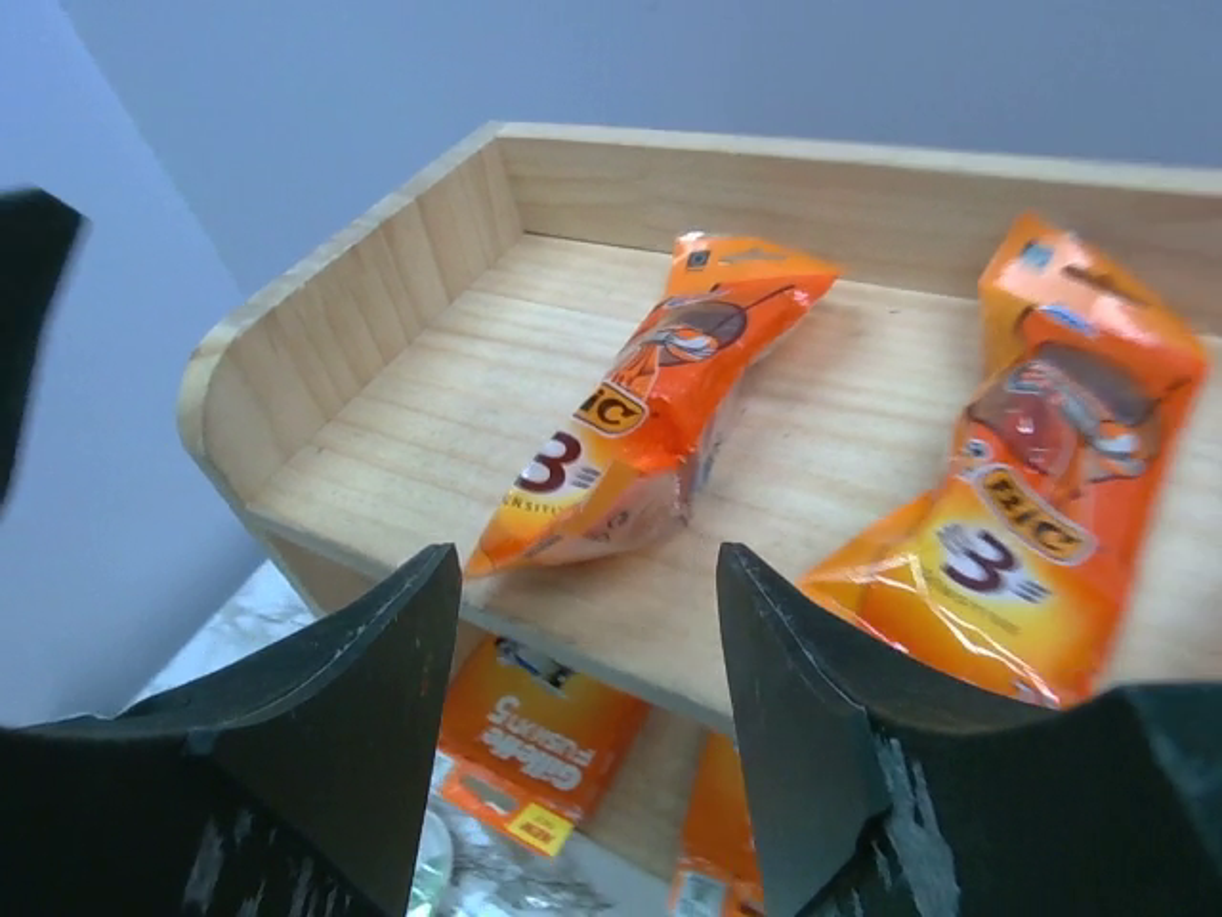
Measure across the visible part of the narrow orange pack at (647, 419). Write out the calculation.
Actual span ≈ 4.2 cm
Edges: (599, 386), (710, 461)
Span in the image = √((710 - 599)² + (461 - 386)²) = 134 px
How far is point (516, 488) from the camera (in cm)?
20.9
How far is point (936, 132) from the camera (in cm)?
37.5
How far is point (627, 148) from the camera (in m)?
0.306
